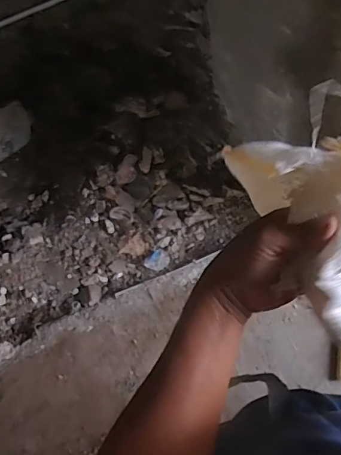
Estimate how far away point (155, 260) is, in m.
1.502
